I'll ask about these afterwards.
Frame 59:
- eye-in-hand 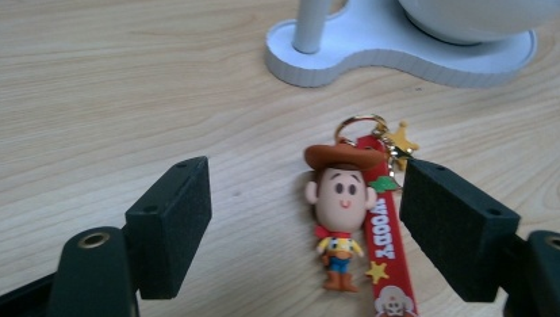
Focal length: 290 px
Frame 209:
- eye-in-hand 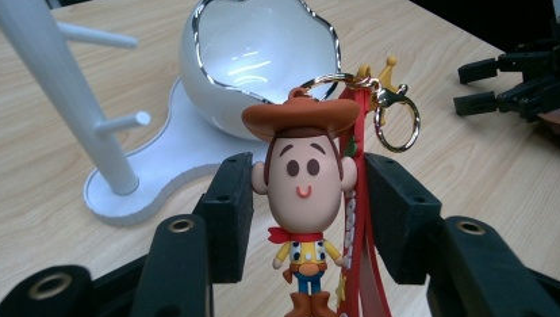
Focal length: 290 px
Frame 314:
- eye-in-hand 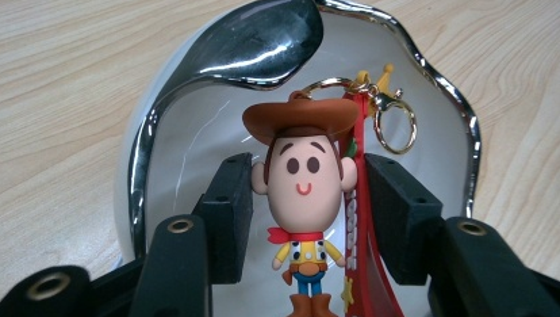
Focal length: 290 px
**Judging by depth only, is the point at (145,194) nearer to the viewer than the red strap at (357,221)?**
Yes.

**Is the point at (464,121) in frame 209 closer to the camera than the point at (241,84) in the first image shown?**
No.

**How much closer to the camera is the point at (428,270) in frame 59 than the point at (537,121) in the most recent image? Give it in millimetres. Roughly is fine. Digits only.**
43

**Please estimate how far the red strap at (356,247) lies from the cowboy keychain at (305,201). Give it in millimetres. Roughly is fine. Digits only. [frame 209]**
25

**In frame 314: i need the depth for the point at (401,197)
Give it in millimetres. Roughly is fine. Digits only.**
75

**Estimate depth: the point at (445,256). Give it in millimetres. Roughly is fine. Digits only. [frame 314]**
65

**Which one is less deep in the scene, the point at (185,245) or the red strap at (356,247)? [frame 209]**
point at (185,245)

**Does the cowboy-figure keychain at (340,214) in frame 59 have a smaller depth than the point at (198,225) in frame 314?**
No.

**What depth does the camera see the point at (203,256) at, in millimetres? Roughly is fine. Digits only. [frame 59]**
170

